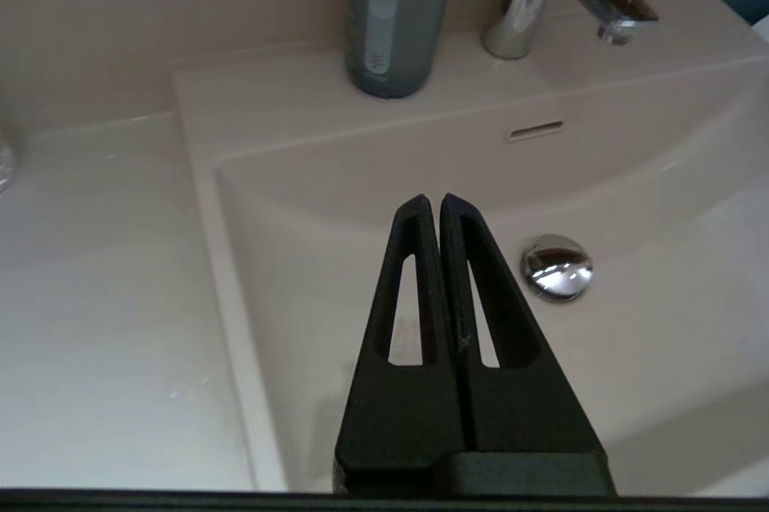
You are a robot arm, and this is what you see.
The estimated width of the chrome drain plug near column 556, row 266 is 67 mm.
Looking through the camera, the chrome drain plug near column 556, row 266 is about 481 mm away.
